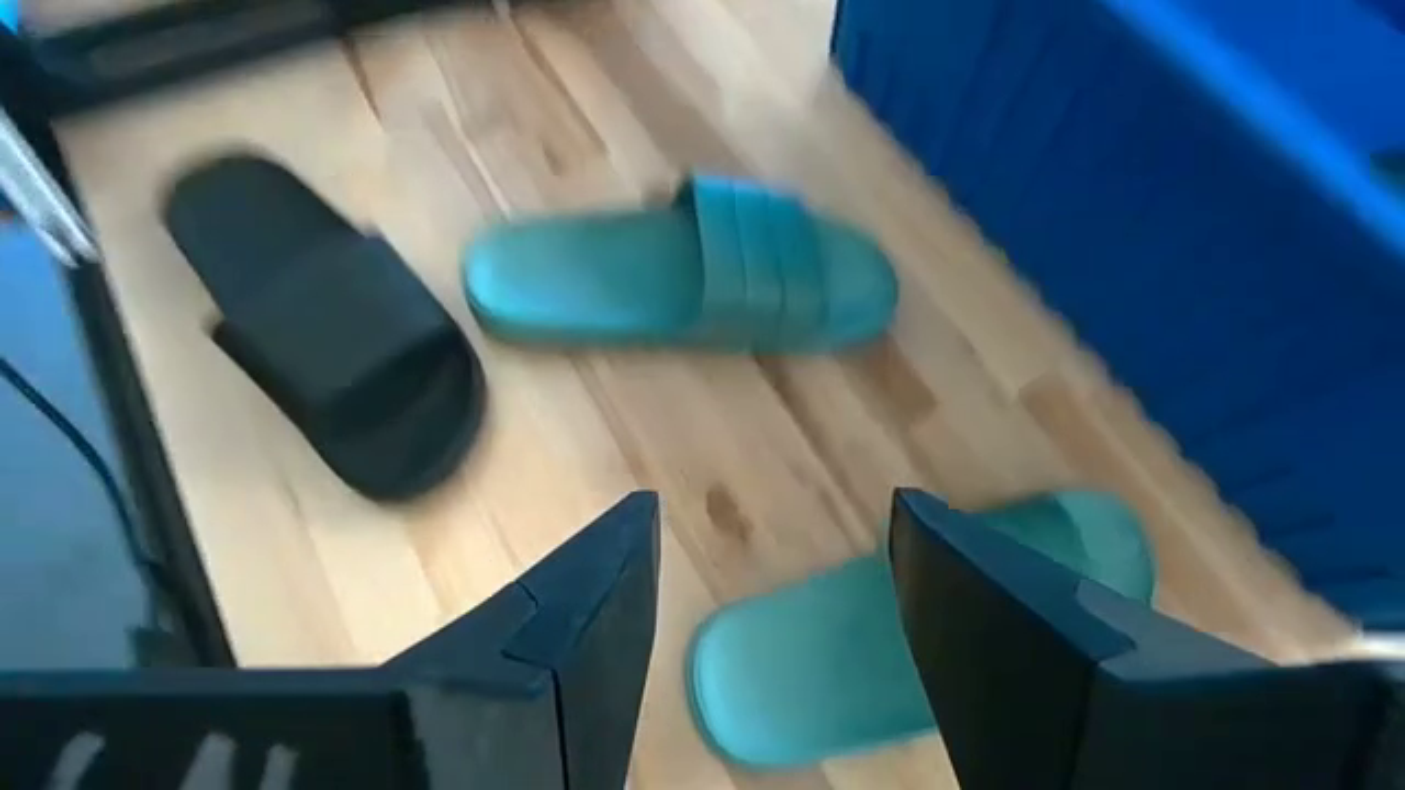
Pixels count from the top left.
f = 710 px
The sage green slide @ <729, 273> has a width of 97mm.
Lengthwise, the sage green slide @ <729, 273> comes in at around 261mm.
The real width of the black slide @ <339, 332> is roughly 100mm.
